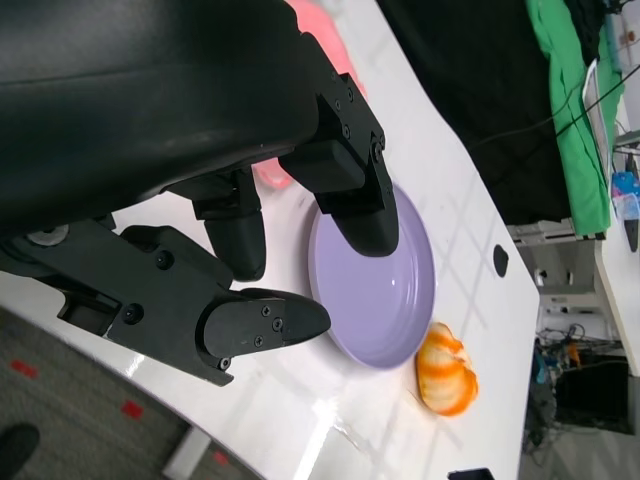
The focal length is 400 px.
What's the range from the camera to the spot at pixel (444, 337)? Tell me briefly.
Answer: It's 18.9 in away.
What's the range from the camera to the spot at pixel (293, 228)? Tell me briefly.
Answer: It's 14.0 in away.
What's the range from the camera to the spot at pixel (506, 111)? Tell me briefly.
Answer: It's 33.6 in away.
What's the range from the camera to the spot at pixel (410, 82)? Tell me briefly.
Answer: It's 21.8 in away.
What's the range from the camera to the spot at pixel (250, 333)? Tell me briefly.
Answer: It's 4.2 in away.
